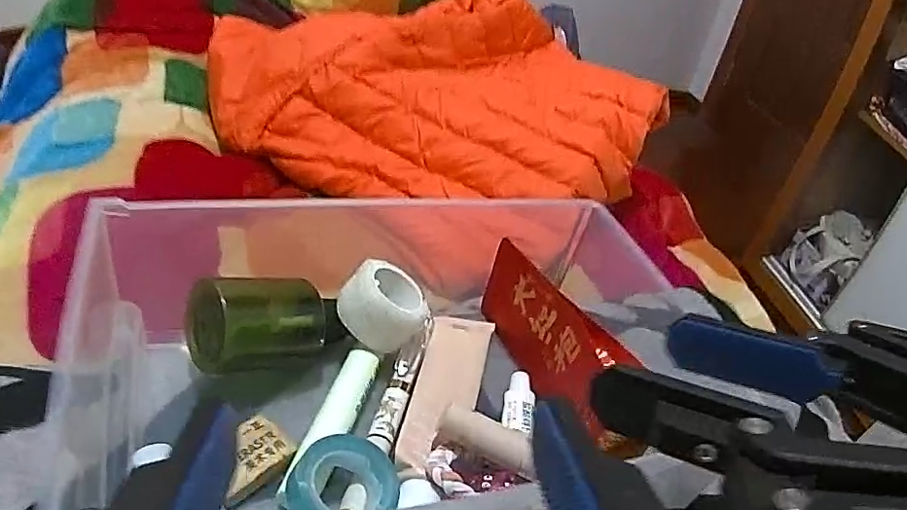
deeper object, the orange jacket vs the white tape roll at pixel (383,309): orange jacket
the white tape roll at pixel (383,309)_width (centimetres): 4.0
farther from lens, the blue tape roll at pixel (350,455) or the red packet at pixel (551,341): red packet
